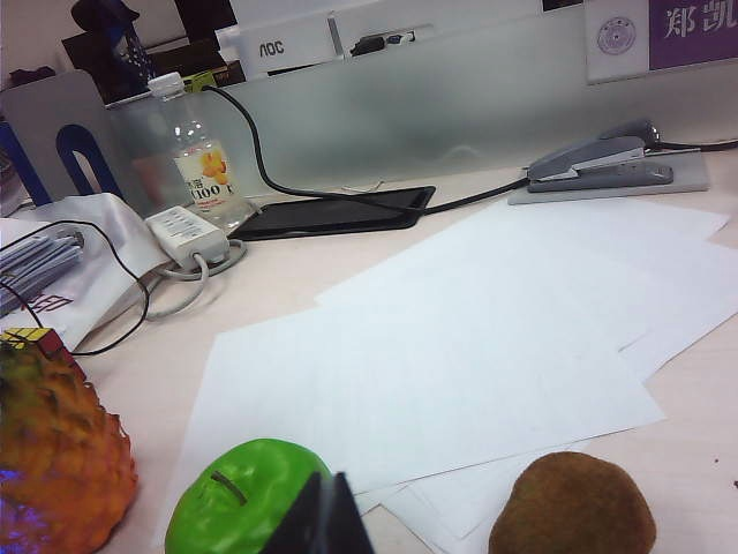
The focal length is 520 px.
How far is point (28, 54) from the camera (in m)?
3.739
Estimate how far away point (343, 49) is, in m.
0.826
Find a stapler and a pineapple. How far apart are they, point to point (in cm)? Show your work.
Stapler: pixel (620, 162), depth ≈ 52.0 cm
Pineapple: pixel (67, 470), depth ≈ 27.6 cm
Difference across the image ≈ 45.7 cm
Depth difference = 52.0 - 27.6 = 24.4 cm
Total distance = √(difference across the image² + depth difference²) = √(45.7² + 24.4²) = 51.8 cm
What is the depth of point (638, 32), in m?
0.532
